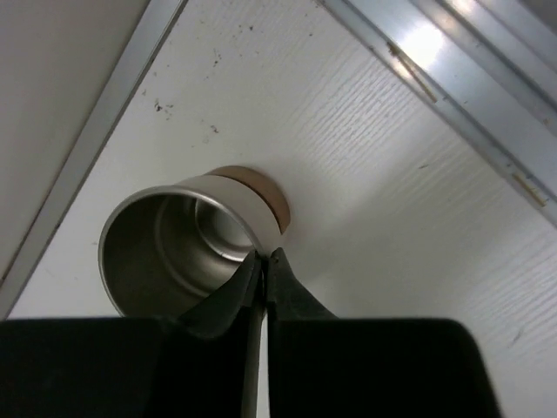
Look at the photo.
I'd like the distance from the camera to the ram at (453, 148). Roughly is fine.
not visible

Please tell me the depth of the spot at (177, 171) as seen from the camera. Roughly is fine.
approx. 238 millimetres

